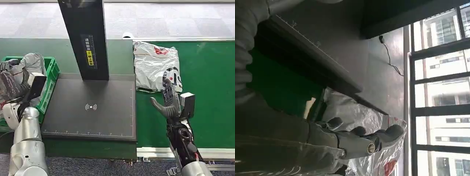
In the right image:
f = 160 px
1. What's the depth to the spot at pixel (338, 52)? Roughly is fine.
around 31 cm
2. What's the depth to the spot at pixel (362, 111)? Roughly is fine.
around 42 cm
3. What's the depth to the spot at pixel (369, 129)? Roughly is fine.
around 41 cm
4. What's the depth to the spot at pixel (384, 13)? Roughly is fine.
around 36 cm
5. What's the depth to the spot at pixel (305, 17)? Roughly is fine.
around 25 cm
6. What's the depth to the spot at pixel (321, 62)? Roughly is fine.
around 28 cm
